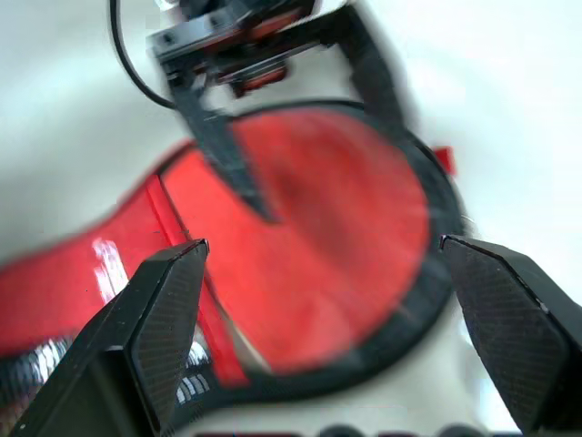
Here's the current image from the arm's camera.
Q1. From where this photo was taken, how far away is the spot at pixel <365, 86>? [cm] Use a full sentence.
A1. The spot at pixel <365, 86> is at a depth of 17.0 cm.

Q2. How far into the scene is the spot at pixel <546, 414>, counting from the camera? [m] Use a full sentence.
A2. The spot at pixel <546, 414> is at a depth of 0.063 m.

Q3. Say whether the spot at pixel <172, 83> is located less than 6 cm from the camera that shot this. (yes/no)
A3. No

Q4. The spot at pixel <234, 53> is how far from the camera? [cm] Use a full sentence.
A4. From the viewpoint of this photo, the spot at pixel <234, 53> is 16.1 cm away.

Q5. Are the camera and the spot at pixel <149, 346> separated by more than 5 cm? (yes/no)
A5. Yes

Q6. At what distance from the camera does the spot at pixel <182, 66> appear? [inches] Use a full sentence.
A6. Relative to the camera, the spot at pixel <182, 66> sits at a depth of 5.9 in.

